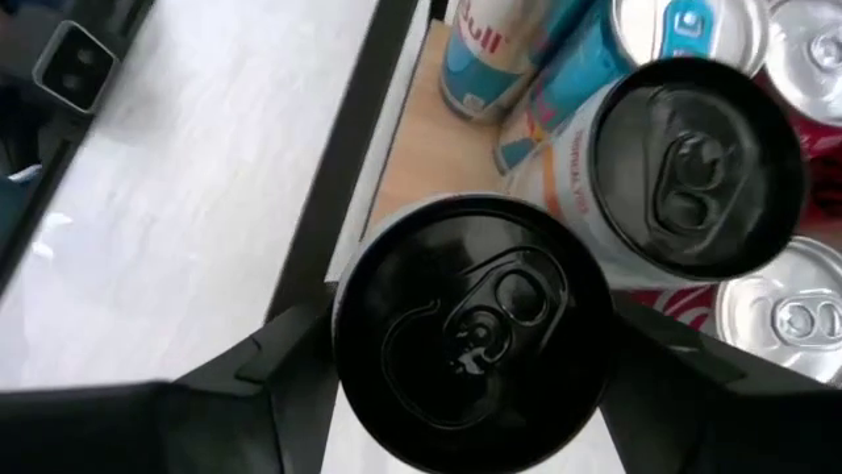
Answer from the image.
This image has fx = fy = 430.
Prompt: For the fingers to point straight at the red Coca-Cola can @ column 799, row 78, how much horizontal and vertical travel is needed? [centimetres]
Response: right by 12.0 cm; up by 5.6 cm

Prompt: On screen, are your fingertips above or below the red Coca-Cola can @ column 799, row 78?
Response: below

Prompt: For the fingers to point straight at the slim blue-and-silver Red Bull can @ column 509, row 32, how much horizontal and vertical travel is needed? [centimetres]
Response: right by 2.6 cm; up by 7.3 cm

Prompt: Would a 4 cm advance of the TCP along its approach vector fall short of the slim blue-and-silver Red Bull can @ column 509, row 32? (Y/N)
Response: Y

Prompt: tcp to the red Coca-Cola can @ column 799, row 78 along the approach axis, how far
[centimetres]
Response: roughly 6.0 cm

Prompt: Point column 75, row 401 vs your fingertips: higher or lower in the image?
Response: lower

